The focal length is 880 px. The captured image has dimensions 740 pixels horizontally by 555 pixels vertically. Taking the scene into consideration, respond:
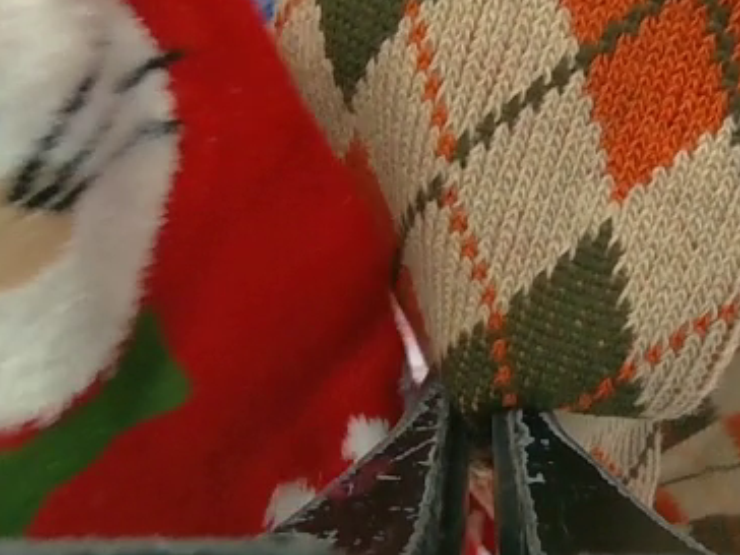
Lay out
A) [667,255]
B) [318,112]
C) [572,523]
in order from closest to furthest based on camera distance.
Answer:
[572,523] → [667,255] → [318,112]

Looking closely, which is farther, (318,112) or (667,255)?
(318,112)

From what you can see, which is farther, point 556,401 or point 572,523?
point 556,401

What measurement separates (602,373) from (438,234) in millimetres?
28

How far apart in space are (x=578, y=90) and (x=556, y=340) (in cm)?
3.1

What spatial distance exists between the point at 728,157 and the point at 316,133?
0.060 m

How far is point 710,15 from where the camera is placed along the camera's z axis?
0.091 metres

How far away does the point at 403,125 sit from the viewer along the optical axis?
0.383 feet

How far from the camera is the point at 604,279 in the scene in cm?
10.5

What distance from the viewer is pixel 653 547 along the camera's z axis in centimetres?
7.3

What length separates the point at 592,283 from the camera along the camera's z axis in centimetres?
10.6

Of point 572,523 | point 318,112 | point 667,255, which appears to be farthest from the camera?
point 318,112

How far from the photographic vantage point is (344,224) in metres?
0.132

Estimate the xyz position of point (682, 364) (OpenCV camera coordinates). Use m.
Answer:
(0.038, 0.011, 0.103)

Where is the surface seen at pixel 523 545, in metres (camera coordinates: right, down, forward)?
(0.013, 0.023, 0.076)

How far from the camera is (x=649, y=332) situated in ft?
0.340

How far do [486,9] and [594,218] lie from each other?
0.029m

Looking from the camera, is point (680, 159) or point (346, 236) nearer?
point (680, 159)

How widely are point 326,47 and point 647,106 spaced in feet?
0.154

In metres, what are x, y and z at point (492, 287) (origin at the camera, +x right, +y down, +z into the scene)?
(0.016, 0.001, 0.113)

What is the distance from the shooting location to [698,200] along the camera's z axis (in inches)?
3.83

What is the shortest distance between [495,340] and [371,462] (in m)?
0.026

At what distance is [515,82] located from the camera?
105 mm
